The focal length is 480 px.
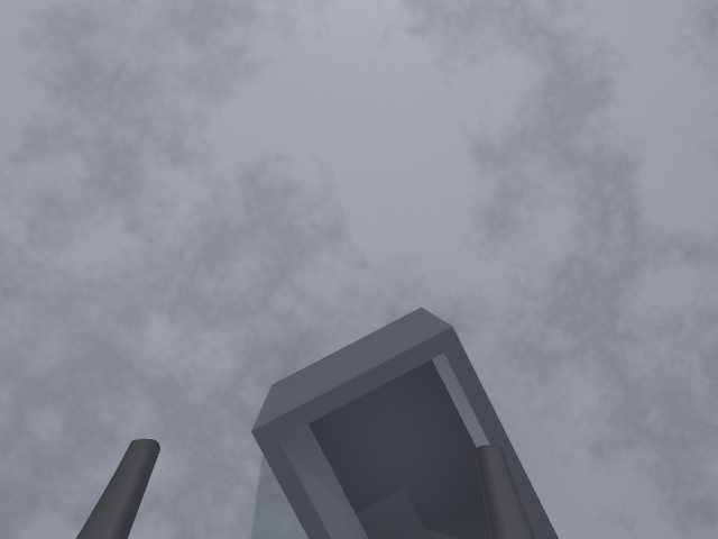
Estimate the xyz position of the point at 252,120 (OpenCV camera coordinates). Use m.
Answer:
(-0.048, -0.067, 0.215)

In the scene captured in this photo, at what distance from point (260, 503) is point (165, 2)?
0.758 feet

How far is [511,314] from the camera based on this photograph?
22.6 cm

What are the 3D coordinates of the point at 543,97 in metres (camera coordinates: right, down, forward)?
(0.086, -0.081, 0.223)

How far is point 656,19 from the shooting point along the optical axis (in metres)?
0.225

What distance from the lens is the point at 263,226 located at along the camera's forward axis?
0.713 ft

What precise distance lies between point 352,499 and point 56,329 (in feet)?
0.509

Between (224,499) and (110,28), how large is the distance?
21.8 centimetres

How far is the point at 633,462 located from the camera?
0.761ft

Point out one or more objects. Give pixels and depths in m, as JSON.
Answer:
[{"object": "bin", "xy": [389, 439], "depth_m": 0.221}]

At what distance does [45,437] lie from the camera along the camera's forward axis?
0.215 metres

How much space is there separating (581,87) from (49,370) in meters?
0.277

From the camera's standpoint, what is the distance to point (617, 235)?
0.227 metres

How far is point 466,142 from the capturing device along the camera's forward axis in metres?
0.221

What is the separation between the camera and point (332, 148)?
218 millimetres
